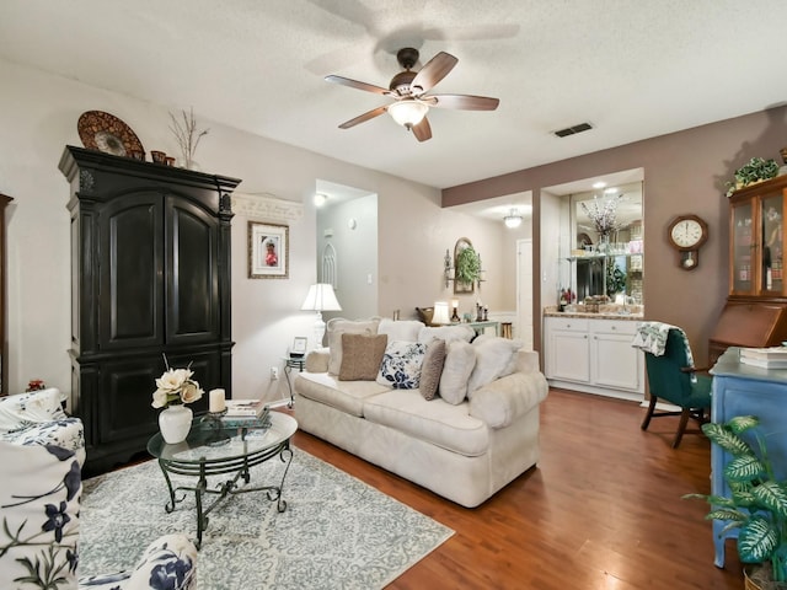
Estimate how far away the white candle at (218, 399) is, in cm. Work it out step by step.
Edge pixels: (217, 388), (217, 413)
Physical size ≈ 14.8 cm
Apparent size = 413 − 388 = 25 px
Focal length ≈ 380 px
Distance = focal length × physical size / apparent size = 380 × 14.8 / 25 = 225.0 cm
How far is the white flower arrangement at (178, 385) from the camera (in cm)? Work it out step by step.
Edge pixels: (164, 354), (164, 408)
Physical size ≈ 28.6 cm
Apparent size = 408 − 354 = 54 px
Distance = focal length × physical size / apparent size = 380 × 28.6 / 54 = 201.3 cm
